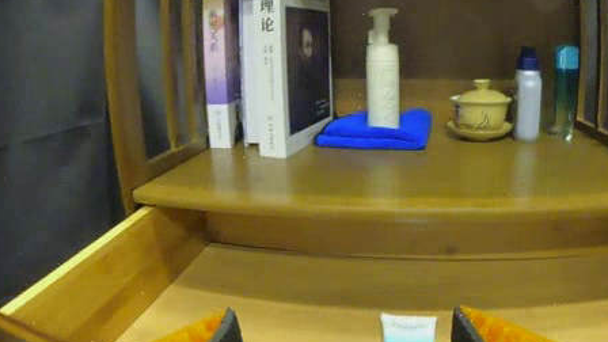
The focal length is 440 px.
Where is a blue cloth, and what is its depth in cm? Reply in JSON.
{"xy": [345, 133], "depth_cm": 55.9}
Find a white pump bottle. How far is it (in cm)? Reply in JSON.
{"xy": [380, 52], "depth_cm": 57.8}
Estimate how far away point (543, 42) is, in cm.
63.6
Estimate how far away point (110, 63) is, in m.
0.364
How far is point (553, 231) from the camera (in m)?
0.429
